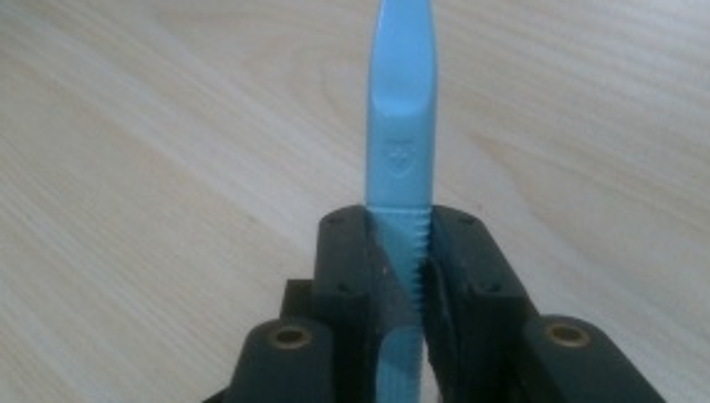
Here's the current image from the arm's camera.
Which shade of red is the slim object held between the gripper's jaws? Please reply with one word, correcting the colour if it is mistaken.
Blue
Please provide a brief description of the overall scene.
A dark gripper holds a slim, light-blue object with a ribbed section between its two jaws. Behind it lies a pale surface with a visible wood grain, and no other separate objects are apparent.
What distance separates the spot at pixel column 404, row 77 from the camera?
Approx. 7.7 cm.
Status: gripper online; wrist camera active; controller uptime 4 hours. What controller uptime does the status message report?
4 hours
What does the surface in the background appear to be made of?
The surface appears to be made of wood or a wood-effect laminate.
